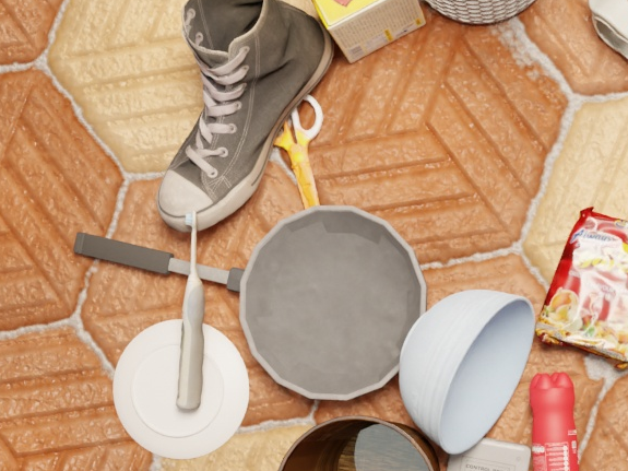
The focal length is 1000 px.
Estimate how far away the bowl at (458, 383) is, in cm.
88.0
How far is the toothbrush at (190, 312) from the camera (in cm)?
91.8
